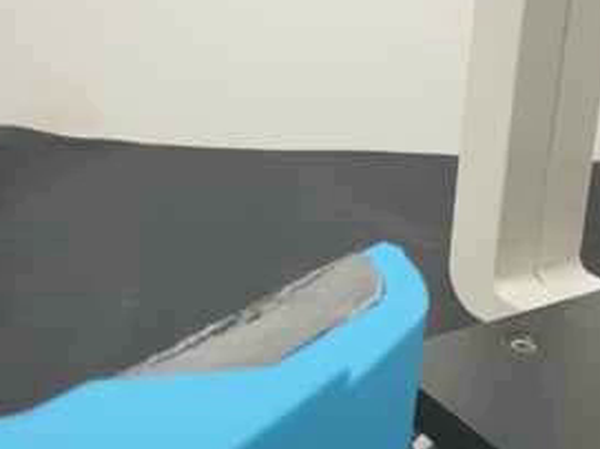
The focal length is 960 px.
Measured from the camera, point 390,138 is 1092mm away.
Between point 326,113 and point 149,142, the distance is 207mm.
Taking depth into account, point 390,138 and point 229,155 are 193mm apart.
